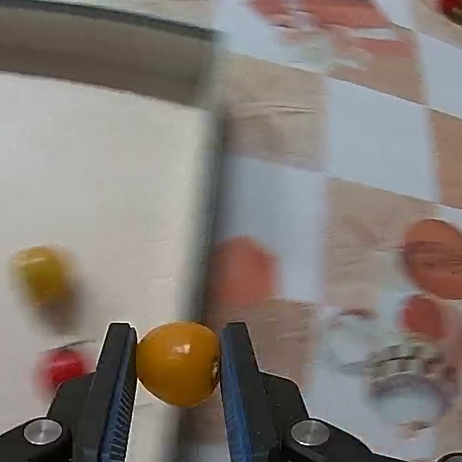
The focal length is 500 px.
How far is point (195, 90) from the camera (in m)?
0.237
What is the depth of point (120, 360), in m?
0.098
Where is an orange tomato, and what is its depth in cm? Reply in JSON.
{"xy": [180, 351], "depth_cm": 11.2}
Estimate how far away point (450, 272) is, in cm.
21.8
